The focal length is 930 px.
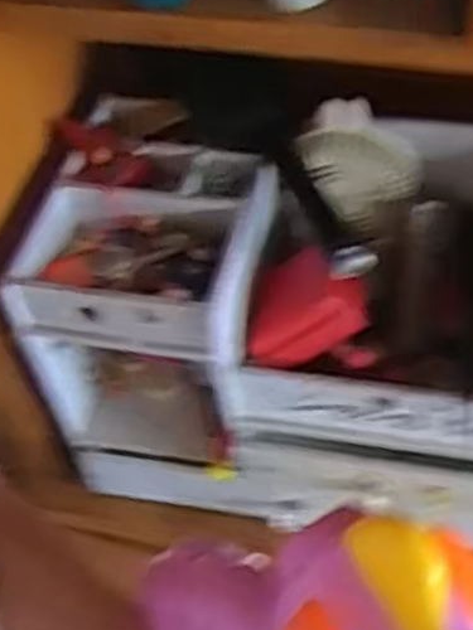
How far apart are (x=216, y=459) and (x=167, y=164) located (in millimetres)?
214

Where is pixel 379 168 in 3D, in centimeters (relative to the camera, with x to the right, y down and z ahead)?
(9.3, -9.6, 59.9)

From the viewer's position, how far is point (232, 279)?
572 millimetres

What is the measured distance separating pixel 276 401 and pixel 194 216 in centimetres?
12.9

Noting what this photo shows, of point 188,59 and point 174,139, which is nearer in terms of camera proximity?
point 174,139

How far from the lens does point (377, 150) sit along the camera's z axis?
0.599m

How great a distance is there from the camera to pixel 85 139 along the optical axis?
2.076ft

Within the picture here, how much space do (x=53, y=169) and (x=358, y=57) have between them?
28.3cm

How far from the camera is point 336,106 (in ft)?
1.947

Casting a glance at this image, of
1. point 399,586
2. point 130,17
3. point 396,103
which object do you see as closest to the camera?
point 399,586

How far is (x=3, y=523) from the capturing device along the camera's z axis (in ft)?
1.380

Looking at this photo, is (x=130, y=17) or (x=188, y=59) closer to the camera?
(x=130, y=17)

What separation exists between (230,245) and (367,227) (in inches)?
4.50

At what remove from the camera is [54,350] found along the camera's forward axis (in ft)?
2.114

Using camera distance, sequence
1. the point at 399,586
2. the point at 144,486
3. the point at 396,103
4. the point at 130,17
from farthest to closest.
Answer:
the point at 144,486 → the point at 396,103 → the point at 130,17 → the point at 399,586

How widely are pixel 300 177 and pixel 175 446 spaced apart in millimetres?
221

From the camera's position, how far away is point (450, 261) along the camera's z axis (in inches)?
26.47

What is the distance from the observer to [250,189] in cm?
59.6

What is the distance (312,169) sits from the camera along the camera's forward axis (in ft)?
1.991

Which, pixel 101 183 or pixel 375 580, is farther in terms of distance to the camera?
pixel 101 183

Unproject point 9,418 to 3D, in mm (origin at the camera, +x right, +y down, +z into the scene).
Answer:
(-155, 70, 657)

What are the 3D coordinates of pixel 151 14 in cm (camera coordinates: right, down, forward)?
(-3.9, -14.0, 42.6)

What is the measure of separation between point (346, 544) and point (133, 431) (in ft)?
1.535
